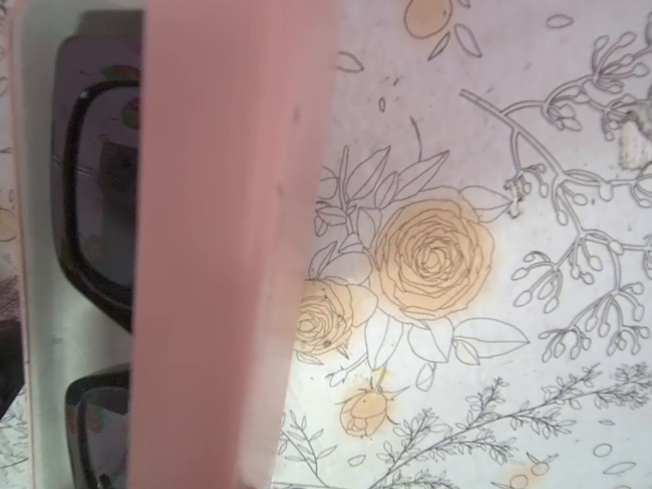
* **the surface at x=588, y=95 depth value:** 14.7 cm.
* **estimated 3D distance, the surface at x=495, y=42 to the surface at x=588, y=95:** 3.6 cm.
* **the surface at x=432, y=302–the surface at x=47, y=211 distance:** 13.0 cm.
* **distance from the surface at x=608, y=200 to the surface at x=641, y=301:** 4.2 cm.
